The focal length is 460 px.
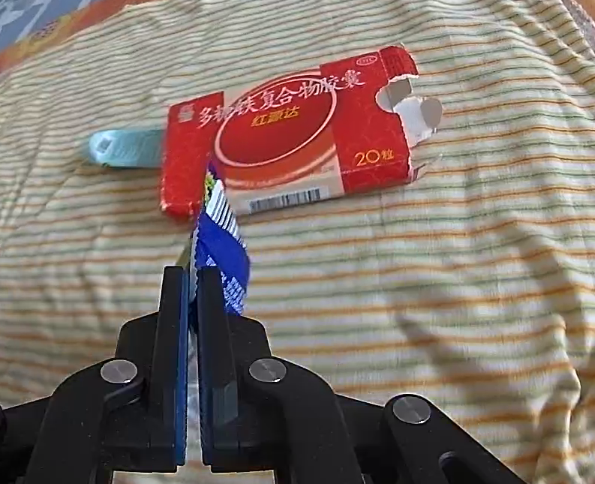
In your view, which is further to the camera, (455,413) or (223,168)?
(223,168)

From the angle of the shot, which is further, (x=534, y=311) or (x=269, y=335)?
(x=269, y=335)

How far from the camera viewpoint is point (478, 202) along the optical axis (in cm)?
21.7

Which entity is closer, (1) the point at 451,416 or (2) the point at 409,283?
(1) the point at 451,416

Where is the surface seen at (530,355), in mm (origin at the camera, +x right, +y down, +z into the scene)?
(97, 49, 169)

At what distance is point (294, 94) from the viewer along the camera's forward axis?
25.0 cm

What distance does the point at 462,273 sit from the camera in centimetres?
19.9

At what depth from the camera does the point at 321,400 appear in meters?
0.076

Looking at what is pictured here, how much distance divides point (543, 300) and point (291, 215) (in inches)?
5.29

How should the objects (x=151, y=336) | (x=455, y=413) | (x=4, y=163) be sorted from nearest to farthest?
(x=151, y=336) < (x=455, y=413) < (x=4, y=163)

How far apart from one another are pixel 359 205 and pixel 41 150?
10.70 inches

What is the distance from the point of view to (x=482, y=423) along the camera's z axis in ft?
0.545

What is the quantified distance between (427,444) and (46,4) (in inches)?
36.19

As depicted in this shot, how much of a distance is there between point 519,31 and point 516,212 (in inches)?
5.42

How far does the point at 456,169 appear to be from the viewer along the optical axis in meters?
0.229

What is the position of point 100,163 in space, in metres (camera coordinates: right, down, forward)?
(-0.132, -0.051, 0.288)

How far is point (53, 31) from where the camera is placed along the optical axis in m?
0.515

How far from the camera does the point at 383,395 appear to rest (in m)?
0.183

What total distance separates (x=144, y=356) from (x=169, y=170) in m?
0.182

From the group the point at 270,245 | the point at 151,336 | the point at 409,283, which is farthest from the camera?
the point at 270,245

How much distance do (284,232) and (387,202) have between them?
0.055 m

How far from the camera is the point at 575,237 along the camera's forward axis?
18.9cm

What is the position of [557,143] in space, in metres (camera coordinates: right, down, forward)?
(0.142, -0.044, 0.216)
